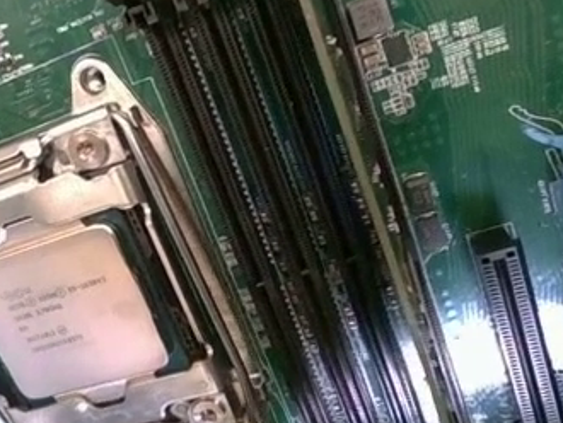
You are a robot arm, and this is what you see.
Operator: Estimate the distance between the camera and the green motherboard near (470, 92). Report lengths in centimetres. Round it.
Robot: 14
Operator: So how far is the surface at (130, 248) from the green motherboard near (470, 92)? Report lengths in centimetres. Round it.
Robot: 8
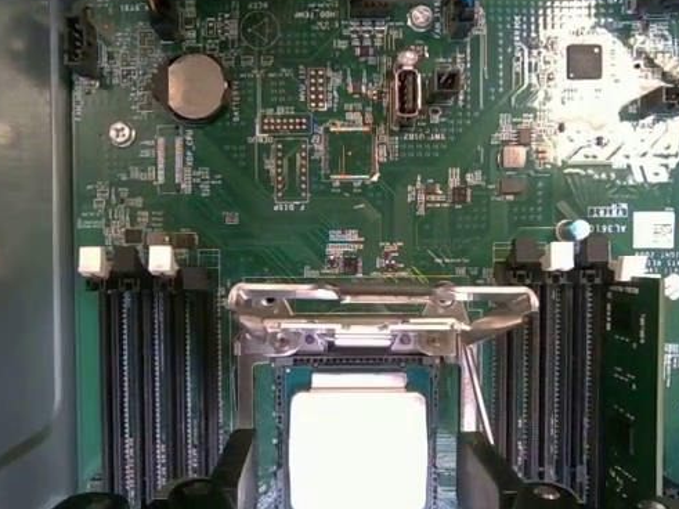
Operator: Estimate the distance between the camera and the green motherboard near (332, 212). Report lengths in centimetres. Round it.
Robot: 17
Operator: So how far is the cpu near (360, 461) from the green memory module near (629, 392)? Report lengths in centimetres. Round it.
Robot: 8
